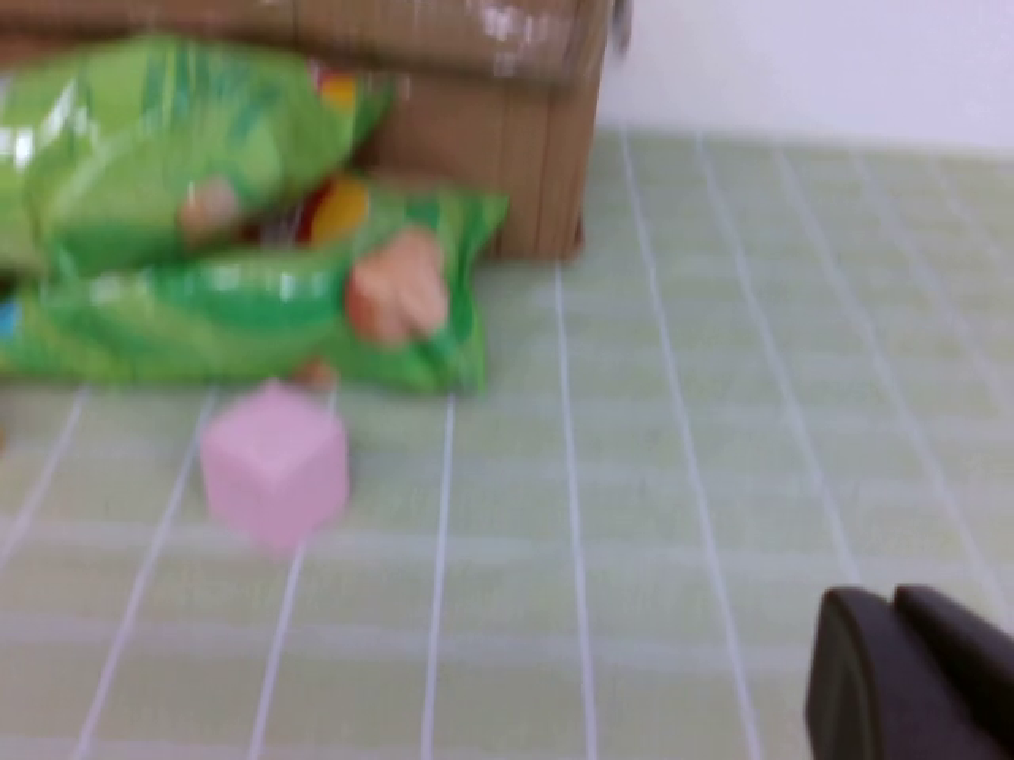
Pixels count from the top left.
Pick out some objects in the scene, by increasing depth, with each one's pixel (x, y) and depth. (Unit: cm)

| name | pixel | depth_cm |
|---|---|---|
| pink cube | [274, 464] | 31.0 |
| green snack bag | [138, 151] | 33.7 |
| green snack bag | [377, 288] | 35.5 |
| brown cardboard box | [501, 95] | 42.5 |

